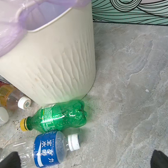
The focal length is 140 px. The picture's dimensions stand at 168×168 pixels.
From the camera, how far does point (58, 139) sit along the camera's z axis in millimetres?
293

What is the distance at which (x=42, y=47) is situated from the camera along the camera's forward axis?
20.1 centimetres

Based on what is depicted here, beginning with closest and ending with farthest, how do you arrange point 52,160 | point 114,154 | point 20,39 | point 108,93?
1. point 20,39
2. point 52,160
3. point 114,154
4. point 108,93

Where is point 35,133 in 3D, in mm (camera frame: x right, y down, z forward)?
(-125, 119, 369)

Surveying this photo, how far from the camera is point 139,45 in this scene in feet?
1.480

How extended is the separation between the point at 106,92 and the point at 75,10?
0.787 ft

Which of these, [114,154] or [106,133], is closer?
[114,154]

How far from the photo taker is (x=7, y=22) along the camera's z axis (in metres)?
0.150

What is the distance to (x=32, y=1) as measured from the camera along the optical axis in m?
0.147

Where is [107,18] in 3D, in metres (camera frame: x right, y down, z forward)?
(0.094, -0.244, 0.552)

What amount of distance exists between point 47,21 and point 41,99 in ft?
0.638

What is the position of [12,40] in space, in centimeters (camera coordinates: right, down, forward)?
(-8.6, -5.0, 16.8)

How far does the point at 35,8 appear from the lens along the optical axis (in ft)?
0.517

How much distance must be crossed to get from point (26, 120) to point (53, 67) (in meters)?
0.173

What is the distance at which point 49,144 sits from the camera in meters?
0.284

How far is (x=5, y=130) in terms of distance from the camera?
0.386 meters

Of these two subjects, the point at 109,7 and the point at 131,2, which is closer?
the point at 131,2

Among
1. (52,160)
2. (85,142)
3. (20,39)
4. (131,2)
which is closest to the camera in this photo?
(20,39)

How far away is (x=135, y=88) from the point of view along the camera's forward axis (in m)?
0.381

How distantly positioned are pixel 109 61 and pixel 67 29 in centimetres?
25.9

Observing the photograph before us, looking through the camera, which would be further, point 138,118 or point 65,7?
point 138,118

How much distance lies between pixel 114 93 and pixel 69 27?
232 mm

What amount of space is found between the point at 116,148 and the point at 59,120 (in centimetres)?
14.0
